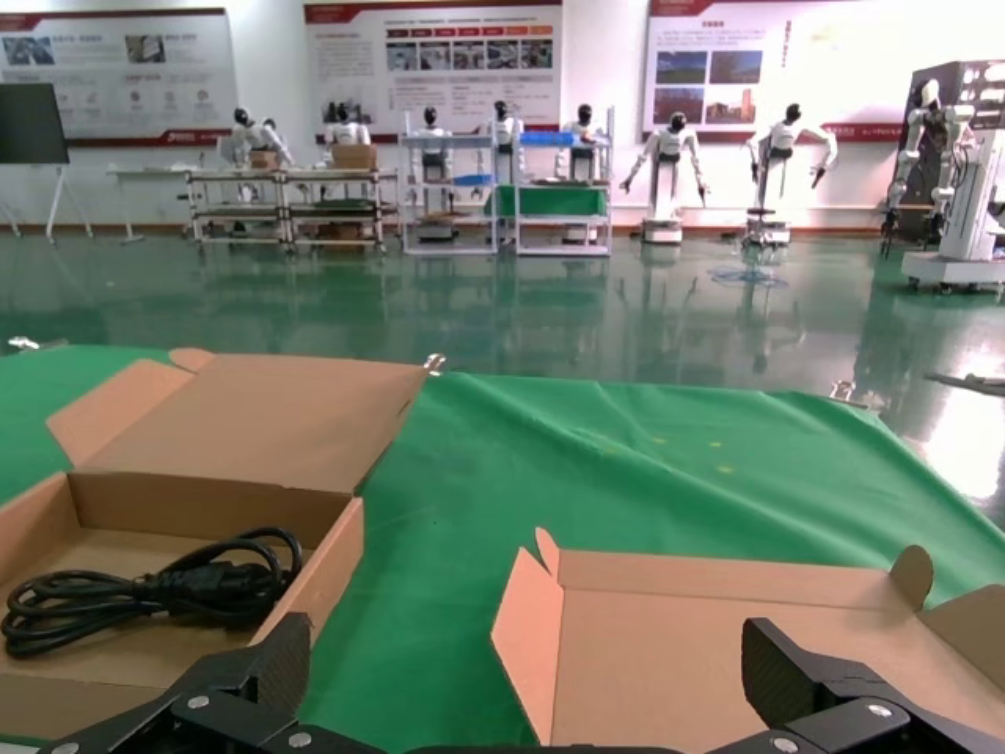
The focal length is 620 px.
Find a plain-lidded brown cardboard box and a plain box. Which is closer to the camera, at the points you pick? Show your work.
Plain-lidded brown cardboard box: at (208, 448), depth ≈ 51.1 cm
Plain box: at (347, 156), depth ≈ 518.6 cm
Comparison: 51.1 < 518.6
Answer: plain-lidded brown cardboard box
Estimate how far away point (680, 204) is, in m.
5.668
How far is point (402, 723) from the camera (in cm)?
33.7
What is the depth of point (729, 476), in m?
0.579
